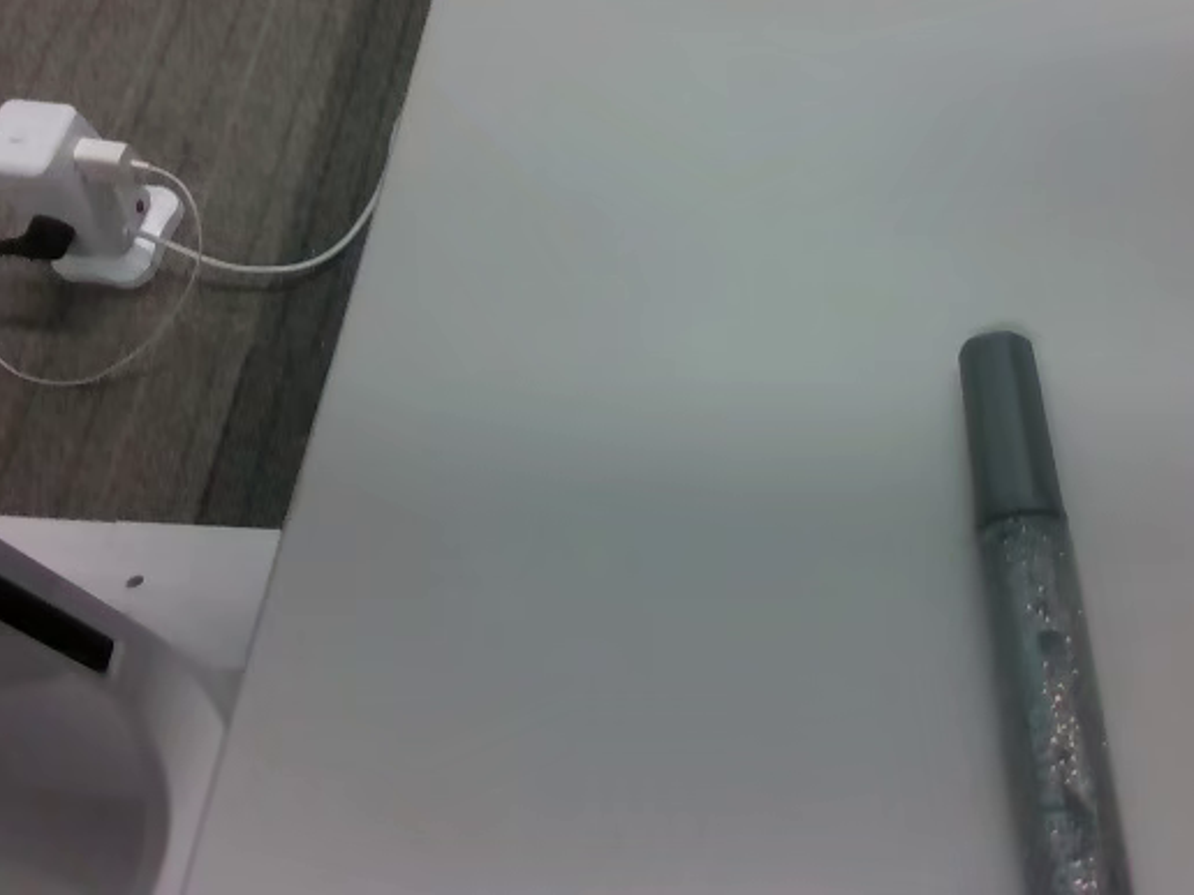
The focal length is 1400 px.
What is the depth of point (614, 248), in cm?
26.0
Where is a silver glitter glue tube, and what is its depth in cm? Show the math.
Pixel: (1042, 664)
Endpoints: (987, 624), (1083, 608)
Size in the image = √((1083 − 987)² + (624 − 608)²) = 97 px
True size ≈ 1.4 cm
Distance = focal length × true size / size in the image = 1400 × 1.4 / 97 = 20.2 cm
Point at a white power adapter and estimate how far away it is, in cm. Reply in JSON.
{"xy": [59, 190], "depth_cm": 111.9}
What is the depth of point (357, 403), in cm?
25.1
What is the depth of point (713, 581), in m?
0.225
